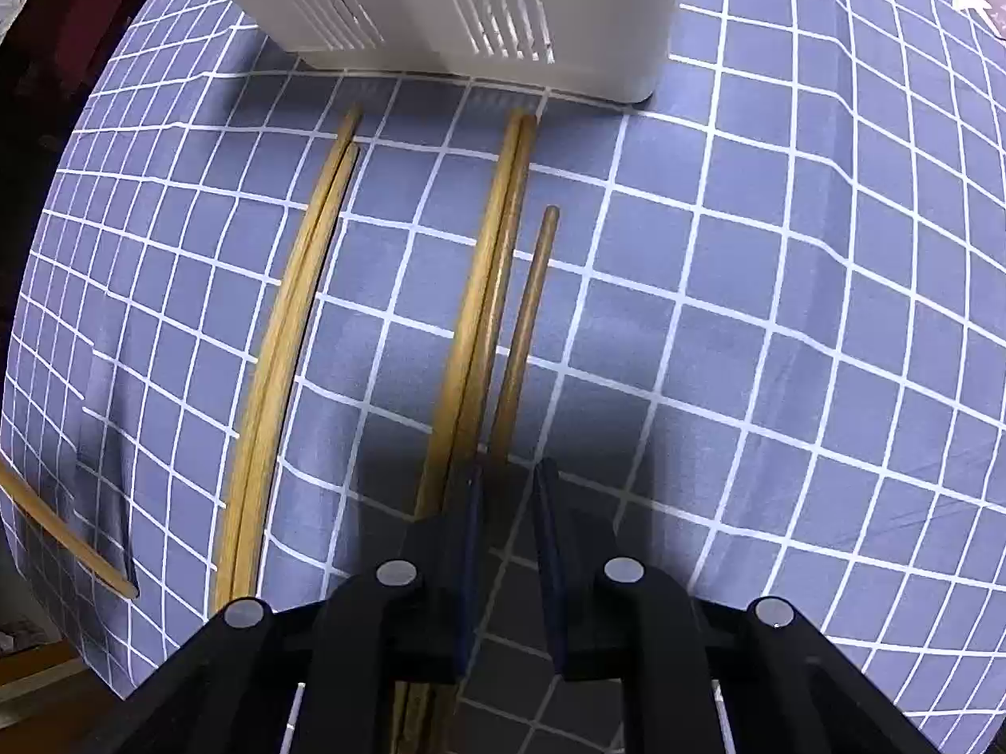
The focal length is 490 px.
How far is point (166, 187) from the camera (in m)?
0.170
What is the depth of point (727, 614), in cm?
6.8
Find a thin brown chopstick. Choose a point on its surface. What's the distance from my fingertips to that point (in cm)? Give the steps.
Where the fingertips would meet: pixel (503, 495), depth ~ 12.9 cm
Thin brown chopstick: pixel (524, 345), depth ~ 13.3 cm
Forward = object depth - fingertip depth = 13.3 - 12.9 = 0.4 cm
Right of the fingertips ~ 0.6 cm
Down from the fingertips ~ -4.0 cm
Straight-line distance = sqrt(forward**2 + right**2 + down**2) = sqrt(0.4**2 + 0.6**2 + (-4.0)**2) = 4.1 cm
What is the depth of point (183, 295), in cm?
16.1
